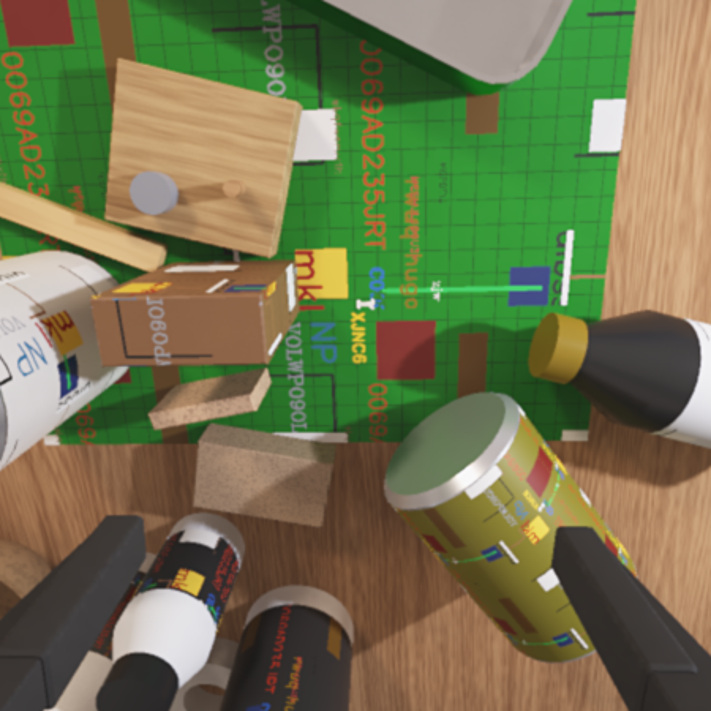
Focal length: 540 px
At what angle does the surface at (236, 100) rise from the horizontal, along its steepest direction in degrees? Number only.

0

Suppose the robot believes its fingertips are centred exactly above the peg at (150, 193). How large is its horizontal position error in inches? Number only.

4

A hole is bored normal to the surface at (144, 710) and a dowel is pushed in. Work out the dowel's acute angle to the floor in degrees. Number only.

90

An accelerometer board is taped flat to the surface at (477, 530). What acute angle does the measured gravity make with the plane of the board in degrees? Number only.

83

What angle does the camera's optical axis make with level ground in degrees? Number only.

71

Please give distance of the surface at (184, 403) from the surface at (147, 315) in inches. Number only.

3

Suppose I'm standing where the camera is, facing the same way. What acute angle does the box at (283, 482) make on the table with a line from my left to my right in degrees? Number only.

10

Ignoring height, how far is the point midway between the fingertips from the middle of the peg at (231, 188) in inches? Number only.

3

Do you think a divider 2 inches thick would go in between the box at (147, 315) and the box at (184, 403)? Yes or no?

No

